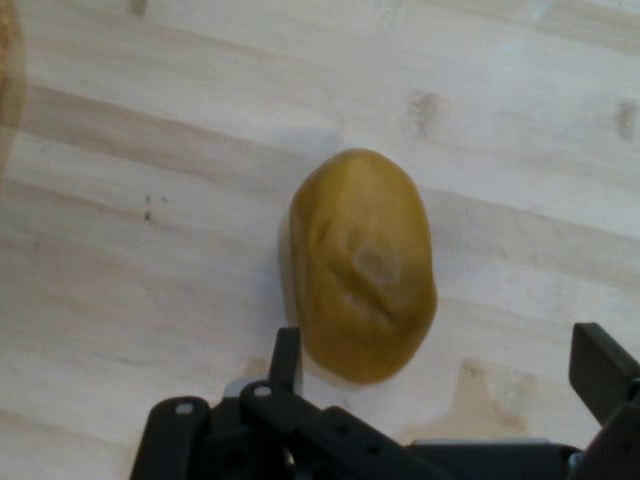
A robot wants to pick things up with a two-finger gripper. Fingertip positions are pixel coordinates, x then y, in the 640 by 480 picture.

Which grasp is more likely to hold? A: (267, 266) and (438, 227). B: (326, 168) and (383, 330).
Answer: A

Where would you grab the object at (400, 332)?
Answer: [[266, 278], [447, 266]]

